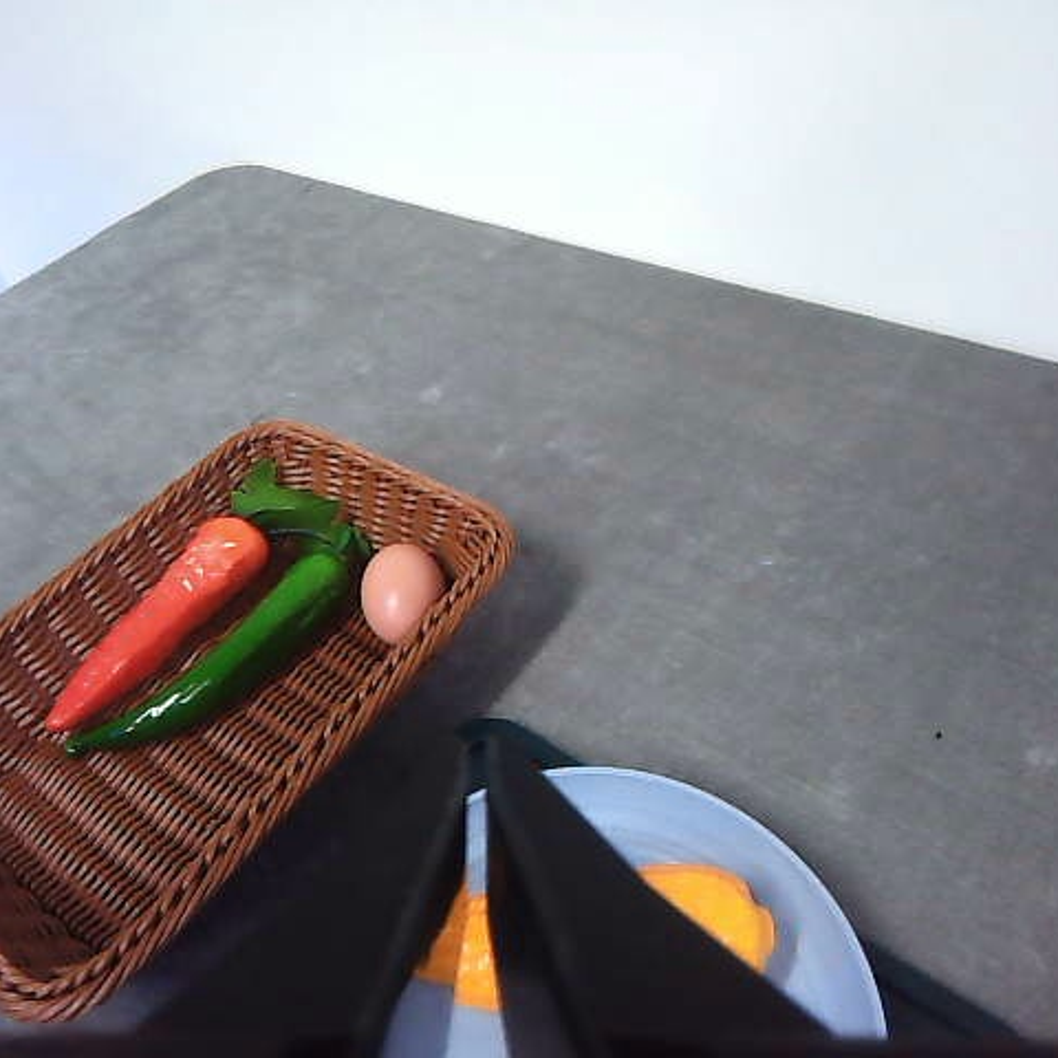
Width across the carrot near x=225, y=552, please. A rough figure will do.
3 cm
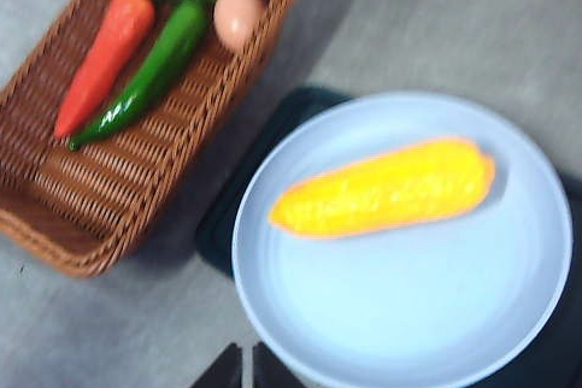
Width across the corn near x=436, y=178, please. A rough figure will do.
5 cm
